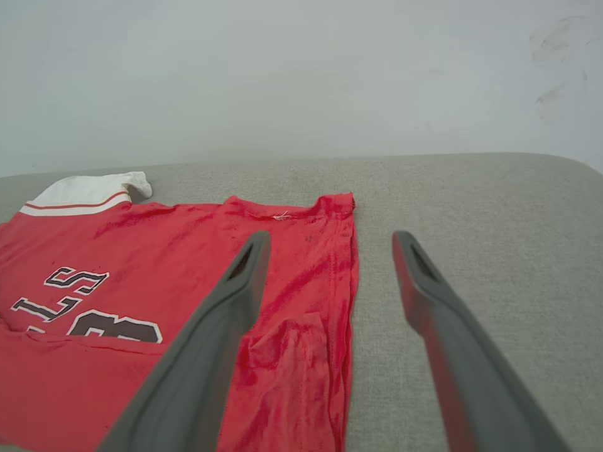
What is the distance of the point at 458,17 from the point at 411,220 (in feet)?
1.236

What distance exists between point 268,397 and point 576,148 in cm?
70.1

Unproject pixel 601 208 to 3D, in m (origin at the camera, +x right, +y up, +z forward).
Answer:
(0.323, 0.019, 0.295)

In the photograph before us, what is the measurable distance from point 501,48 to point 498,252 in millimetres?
405

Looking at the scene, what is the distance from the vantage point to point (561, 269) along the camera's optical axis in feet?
0.777

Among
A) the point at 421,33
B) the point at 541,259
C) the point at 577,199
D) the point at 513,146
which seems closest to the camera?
the point at 541,259

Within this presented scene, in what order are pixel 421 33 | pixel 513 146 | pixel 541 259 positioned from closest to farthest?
1. pixel 541 259
2. pixel 421 33
3. pixel 513 146

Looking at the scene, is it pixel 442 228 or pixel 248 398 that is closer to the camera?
pixel 248 398

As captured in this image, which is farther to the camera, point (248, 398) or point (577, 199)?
point (577, 199)

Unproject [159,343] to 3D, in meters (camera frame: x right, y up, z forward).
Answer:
(-0.103, -0.085, 0.231)

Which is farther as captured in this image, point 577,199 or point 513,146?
point 513,146

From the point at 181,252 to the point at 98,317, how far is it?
0.082 meters

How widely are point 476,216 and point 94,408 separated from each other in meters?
0.350

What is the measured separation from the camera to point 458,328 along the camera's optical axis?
6.8 centimetres

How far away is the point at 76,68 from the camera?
0.598 meters

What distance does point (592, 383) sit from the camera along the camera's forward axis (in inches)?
6.72

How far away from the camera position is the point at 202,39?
20.88 inches

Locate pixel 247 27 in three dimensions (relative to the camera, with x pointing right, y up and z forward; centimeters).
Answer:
(-9.0, 33.0, 50.8)

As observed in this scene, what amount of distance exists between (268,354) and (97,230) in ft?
0.831

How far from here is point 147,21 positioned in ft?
1.723

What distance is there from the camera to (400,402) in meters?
0.182

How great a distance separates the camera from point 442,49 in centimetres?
48.1

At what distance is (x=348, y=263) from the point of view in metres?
0.260
